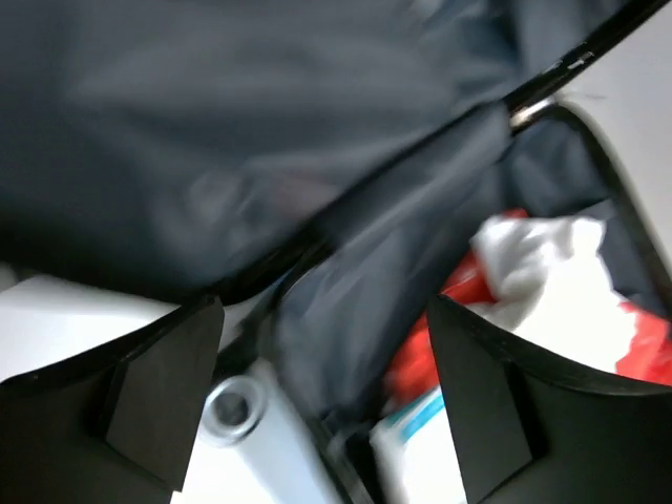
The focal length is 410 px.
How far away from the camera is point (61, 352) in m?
0.31

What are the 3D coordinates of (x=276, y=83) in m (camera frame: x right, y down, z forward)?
(-0.037, -0.104, 0.245)

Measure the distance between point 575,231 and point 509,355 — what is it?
38.6 cm

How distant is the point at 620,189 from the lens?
0.45 meters

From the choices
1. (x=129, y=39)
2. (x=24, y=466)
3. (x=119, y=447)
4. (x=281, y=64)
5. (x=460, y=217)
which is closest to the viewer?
(x=24, y=466)

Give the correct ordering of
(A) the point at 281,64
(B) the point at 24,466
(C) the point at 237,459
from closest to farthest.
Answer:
(B) the point at 24,466 → (A) the point at 281,64 → (C) the point at 237,459

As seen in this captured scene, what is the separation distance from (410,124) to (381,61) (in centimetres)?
5.9

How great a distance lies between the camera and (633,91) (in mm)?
509

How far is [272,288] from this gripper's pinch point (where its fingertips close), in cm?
14.4

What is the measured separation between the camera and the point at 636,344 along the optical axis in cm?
45.3

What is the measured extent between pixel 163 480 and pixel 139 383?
3.0 centimetres

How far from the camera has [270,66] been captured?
23.5cm

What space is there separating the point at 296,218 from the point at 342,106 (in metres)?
0.09

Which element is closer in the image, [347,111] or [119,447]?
[119,447]

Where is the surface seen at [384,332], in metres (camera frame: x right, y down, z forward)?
(0.046, 0.075, 0.412)

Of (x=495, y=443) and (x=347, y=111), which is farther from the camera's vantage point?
(x=347, y=111)

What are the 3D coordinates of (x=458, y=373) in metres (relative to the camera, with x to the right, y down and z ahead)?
(0.033, 0.032, 0.113)

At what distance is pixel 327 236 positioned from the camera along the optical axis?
300mm

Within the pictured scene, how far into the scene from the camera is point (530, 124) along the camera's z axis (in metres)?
0.40

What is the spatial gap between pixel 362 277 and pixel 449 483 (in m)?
0.20

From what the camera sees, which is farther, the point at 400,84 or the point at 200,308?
the point at 400,84

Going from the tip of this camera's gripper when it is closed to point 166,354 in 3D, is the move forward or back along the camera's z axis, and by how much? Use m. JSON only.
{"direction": "back", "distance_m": 0.047}

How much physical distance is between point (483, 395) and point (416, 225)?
34.9 cm

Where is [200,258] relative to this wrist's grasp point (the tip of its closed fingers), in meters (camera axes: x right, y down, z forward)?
(-0.081, -0.016, 0.107)

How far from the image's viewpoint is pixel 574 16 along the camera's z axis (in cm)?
35.6

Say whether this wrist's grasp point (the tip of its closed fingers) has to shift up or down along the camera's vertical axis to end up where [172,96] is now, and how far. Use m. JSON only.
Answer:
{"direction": "up", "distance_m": 0.097}

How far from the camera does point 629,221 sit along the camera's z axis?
1.490 feet
